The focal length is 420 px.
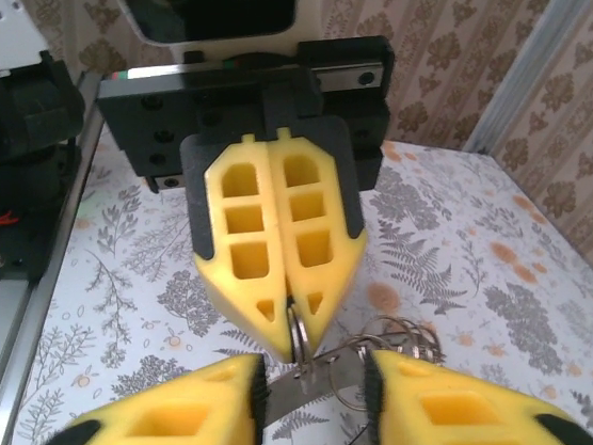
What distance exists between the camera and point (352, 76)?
0.151 metres

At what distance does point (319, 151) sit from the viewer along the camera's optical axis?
0.129m

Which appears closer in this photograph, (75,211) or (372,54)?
(372,54)

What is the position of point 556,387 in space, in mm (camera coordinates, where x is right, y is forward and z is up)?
(271, 425, -173)

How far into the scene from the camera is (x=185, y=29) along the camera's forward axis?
116 mm

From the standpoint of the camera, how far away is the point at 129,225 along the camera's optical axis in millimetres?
443

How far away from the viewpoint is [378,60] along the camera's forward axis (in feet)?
0.488

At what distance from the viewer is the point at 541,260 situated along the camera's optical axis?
594 mm

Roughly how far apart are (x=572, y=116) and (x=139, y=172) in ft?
2.582

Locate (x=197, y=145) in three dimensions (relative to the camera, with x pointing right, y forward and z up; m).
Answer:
(-0.030, 0.129, 0.024)

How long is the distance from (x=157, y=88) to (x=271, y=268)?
68 mm

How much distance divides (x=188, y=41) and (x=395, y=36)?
675 millimetres

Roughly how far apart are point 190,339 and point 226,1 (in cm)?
31.1

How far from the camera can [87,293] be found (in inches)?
14.65

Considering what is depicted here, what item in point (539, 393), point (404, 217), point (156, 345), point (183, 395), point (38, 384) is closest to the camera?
point (183, 395)

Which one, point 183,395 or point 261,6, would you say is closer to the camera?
point 183,395

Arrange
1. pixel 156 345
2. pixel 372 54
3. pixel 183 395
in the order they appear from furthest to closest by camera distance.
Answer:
pixel 156 345 → pixel 372 54 → pixel 183 395

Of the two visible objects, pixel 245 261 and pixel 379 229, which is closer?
pixel 245 261

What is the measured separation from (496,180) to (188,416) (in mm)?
789

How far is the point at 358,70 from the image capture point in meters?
0.150

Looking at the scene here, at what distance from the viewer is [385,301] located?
0.457m

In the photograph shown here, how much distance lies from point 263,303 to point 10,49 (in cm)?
32.7

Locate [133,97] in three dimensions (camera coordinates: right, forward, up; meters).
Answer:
(-0.051, 0.131, 0.039)
